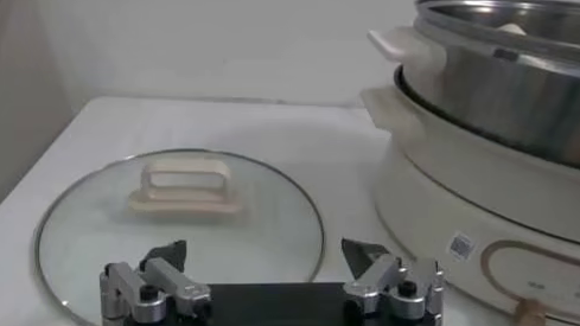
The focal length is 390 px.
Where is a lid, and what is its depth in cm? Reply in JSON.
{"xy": [211, 199], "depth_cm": 38.7}
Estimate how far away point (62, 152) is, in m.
0.513
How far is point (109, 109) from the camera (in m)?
0.637
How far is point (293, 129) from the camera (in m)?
0.611
